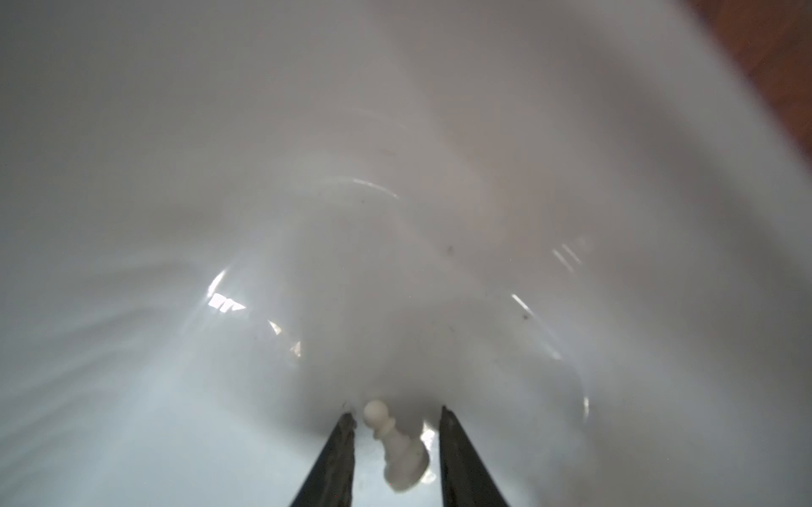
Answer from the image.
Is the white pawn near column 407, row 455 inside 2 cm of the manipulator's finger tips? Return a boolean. true
